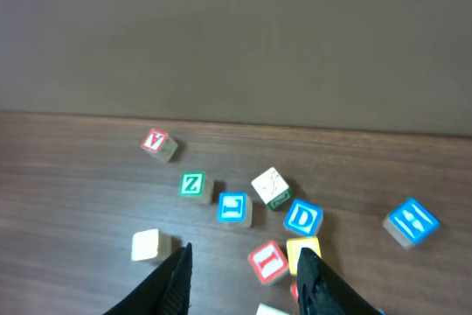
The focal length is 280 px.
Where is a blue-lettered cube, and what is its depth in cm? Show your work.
Pixel: (304, 217)
Opposite edges: (288, 212), (320, 225)
Size in pixels = sqrt((320 - 288)**2 + (225 - 212)**2) = 35 px
Actual size ~ 3.2 cm
Distance from the camera = focal length * actual size / size in pixels = 280 * 3.2 / 35 = 25.6 cm
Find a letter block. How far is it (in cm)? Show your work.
Pixel: (158, 144)
Opposite edges: (146, 135), (173, 153)
Size in pixels = sqrt((173 - 146)**2 + (153 - 135)**2) = 32 px
Actual size ~ 4.2 cm
Distance from the camera = focal length * actual size / size in pixels = 280 * 4.2 / 32 = 36.8 cm
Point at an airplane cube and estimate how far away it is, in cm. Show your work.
Pixel: (269, 184)
Opposite edges: (262, 174), (282, 202)
Size in pixels = sqrt((282 - 262)**2 + (202 - 174)**2) = 34 px
Actual size ~ 3.6 cm
Distance from the camera = focal length * actual size / size in pixels = 280 * 3.6 / 34 = 29.6 cm
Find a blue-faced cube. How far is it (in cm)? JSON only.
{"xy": [409, 223], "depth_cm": 24.8}
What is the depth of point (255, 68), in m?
0.277
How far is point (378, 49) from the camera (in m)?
0.224
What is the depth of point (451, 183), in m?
0.281
